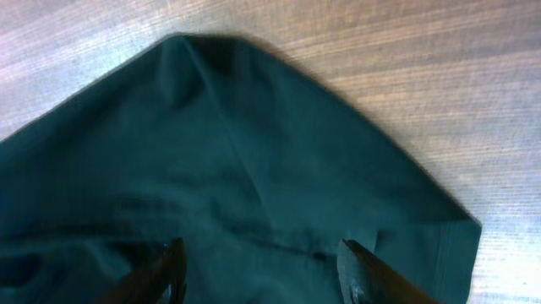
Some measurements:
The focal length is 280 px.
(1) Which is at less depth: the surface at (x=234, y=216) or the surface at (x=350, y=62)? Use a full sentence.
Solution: When the surface at (x=234, y=216) and the surface at (x=350, y=62) are compared by distance to the camera, the closer is the surface at (x=350, y=62).
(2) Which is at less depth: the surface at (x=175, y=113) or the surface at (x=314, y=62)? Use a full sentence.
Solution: When the surface at (x=175, y=113) and the surface at (x=314, y=62) are compared by distance to the camera, the closer is the surface at (x=314, y=62).
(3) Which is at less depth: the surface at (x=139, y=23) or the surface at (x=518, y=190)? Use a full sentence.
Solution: When the surface at (x=139, y=23) and the surface at (x=518, y=190) are compared by distance to the camera, the closer is the surface at (x=518, y=190).
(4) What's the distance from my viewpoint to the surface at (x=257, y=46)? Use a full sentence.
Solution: From where the picture was taken, the surface at (x=257, y=46) is about 179 mm away.
